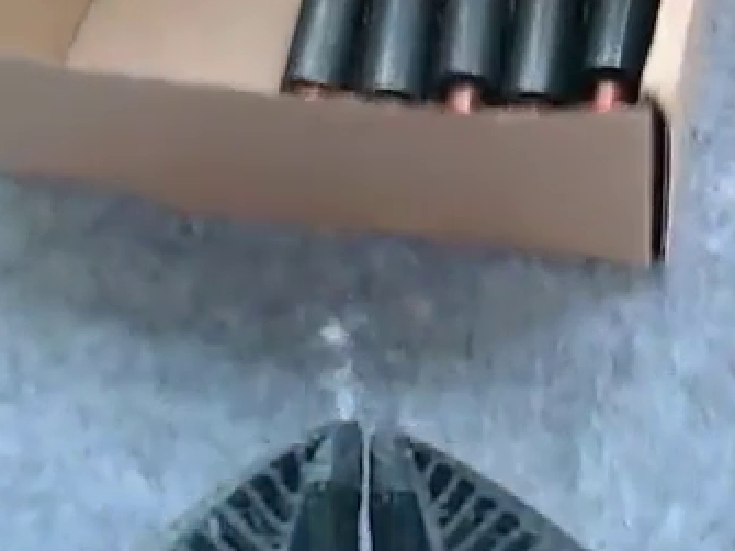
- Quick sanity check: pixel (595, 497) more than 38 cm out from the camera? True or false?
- False
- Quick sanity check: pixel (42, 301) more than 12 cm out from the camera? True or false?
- True
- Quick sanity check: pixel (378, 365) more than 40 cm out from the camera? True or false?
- False
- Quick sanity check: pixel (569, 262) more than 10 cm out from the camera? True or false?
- True
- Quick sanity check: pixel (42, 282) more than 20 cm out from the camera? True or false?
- True
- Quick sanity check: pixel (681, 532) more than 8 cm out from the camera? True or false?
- True
